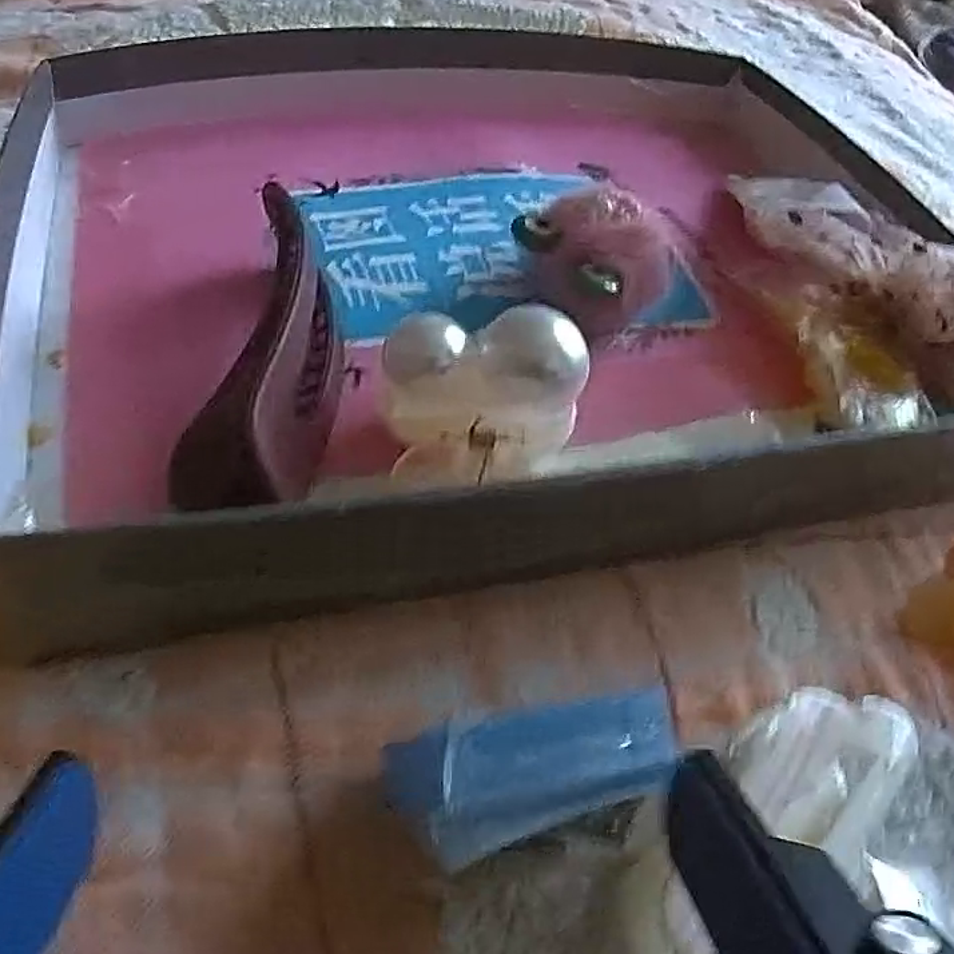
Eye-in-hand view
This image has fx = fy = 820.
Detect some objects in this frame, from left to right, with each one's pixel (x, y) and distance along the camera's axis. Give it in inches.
- dark brown hair clip: [262, 436], 5.9 in
- blue card: [390, 251], 9.0 in
- blue plastic packet: [473, 787], 4.4 in
- pink fuzzy ball: [599, 255], 7.9 in

